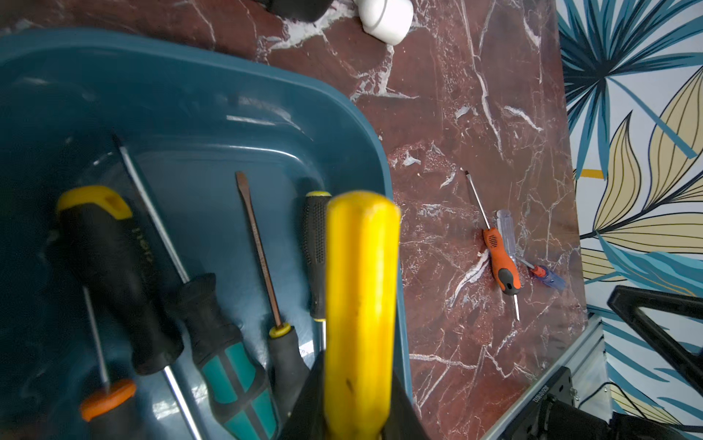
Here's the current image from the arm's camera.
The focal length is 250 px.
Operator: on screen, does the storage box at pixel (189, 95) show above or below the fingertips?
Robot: Above.
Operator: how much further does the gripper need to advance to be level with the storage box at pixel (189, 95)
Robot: 62 millimetres.
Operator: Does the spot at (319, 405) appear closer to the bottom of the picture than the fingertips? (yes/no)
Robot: Yes.
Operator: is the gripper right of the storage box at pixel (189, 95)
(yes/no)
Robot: Yes.
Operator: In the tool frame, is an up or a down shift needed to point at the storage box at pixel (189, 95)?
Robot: Up.
